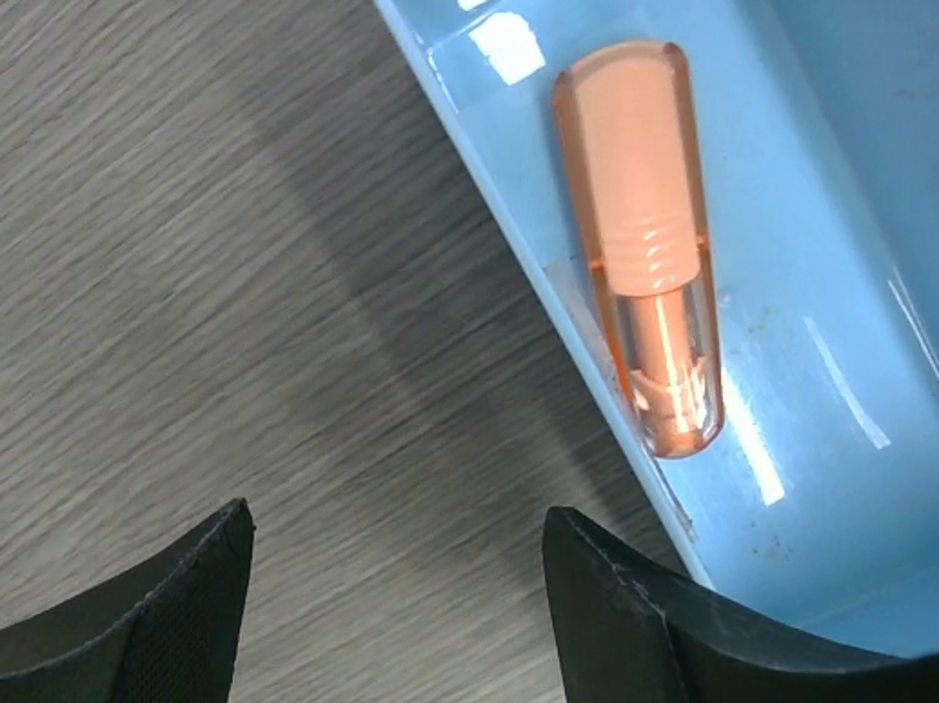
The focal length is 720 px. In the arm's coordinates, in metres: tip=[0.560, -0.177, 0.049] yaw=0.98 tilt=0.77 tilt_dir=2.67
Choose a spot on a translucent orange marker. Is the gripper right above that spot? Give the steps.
Translucent orange marker: pixel (623, 102)
Going straight down, the gripper lands at: (417, 491)
Error right in the picture ≈ 0.042 m
Error up in the picture ≈ 0.084 m
Picture right, in the arm's axes = (cos(yaw), sin(yaw)) = (cos(0.98), sin(0.98)) = (0.557, 0.830)
Picture up, in the arm's axes = (-sin(yaw), cos(yaw)) = (-0.830, 0.557)
Move = error right * picture right + error up * picture up = 0.042 * (0.557, 0.830) + 0.084 * (-0.830, 0.557) = (-0.046, 0.082) m
Goal = tip + move = (0.560, -0.177) + (-0.046, 0.082) = (0.514, -0.095) m
Length of the move = sqrt((-0.046)^2 + 0.082^2) = 0.094 m
Lined up (within 0.02 m)? 0.094 >= 0.02, so no
